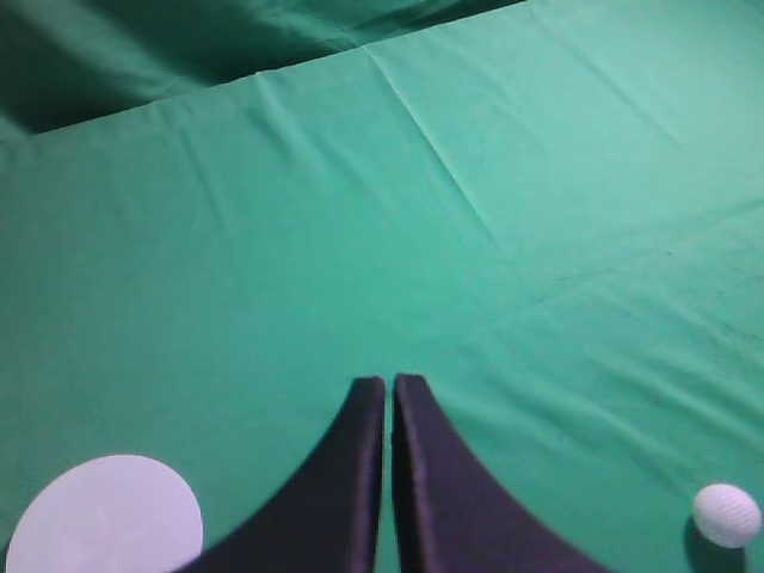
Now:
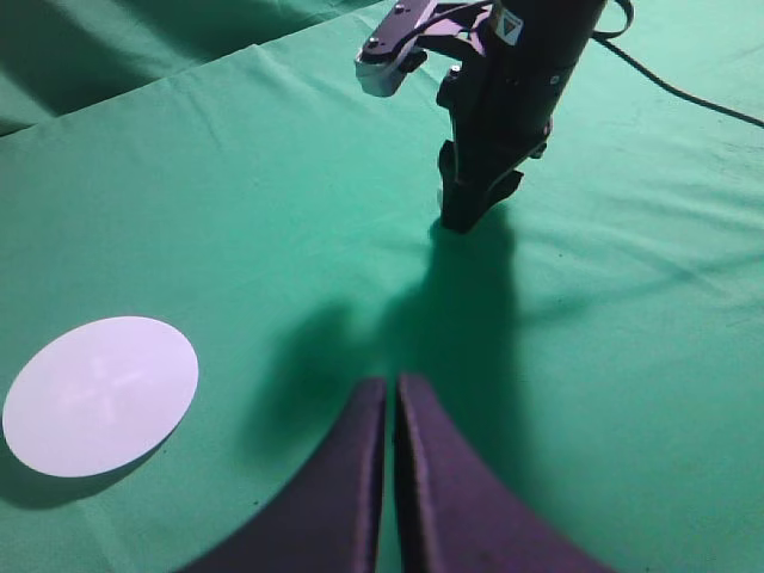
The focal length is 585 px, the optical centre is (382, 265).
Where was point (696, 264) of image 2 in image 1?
[679, 471]
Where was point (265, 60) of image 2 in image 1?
[268, 99]
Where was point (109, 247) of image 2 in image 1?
[100, 345]
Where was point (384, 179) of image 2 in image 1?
[393, 303]
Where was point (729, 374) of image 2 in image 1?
out of view
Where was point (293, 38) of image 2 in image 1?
[299, 73]
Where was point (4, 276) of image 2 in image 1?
out of view
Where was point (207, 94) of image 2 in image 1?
[203, 138]
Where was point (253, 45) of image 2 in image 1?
[256, 75]
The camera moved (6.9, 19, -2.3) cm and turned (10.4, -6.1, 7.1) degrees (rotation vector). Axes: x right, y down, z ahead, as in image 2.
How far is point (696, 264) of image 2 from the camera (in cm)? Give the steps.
Same point in image 1: (679, 471)
Lens distortion: small
Corrected for the turn = (679, 471) rotated by (-10.4, 6.1, -7.1) degrees = (827, 569)
Shift in y = 569 - 264 = 305 px
Pixels from centre = 569 - 265 = 304 px
Depth = (focal length * move down - pixels from centre * move ahead) / shift = (585 * 19 - 304 * (-2.3)) / 305 = (11115 - (-699.2)) / 305 = 11814.2 / 305 = 38.7 cm
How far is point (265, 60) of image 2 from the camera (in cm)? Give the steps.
Same point in image 1: (268, 99)
Lens distortion: small
Corrected for the turn = (268, 99) rotated by (-10.4, 6.1, -7.1) degrees = (322, 222)
Shift in y = 222 - 60 = 162 px
Pixels from centre = 222 - 265 = -43 px
Depth = (focal length * move down - pixels from centre * move ahead) / shift = (585 * 19 - (-43) * (-2.3)) / 162 = (11115 - 98.9) / 162 = 11016.1 / 162 = 68.0 cm
